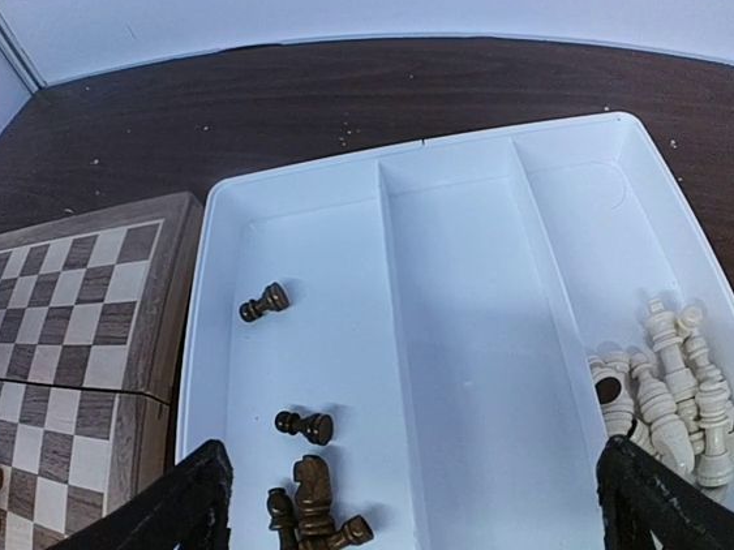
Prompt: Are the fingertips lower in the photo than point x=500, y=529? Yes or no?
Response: No.

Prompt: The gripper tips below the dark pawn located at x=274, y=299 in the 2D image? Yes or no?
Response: Yes.

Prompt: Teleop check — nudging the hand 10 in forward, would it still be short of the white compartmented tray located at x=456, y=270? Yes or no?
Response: No.

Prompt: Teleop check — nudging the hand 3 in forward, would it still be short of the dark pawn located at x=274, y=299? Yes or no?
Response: Yes.

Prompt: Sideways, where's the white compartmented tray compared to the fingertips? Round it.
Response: Right: 1 in.

